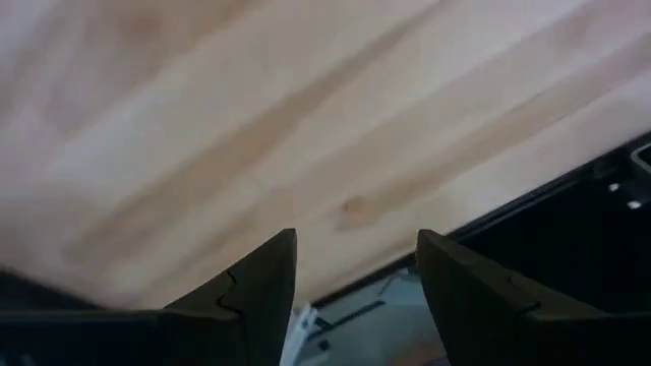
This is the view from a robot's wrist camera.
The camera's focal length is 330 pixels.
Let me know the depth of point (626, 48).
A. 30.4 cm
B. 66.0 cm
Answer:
A
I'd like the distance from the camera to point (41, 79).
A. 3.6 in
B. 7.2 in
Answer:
B
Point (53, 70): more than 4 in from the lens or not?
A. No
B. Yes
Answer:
B
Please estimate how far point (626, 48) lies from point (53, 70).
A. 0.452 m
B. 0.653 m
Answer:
A
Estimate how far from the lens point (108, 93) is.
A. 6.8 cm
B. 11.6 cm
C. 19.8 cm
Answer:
C
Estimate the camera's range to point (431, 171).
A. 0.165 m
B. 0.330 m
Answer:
B
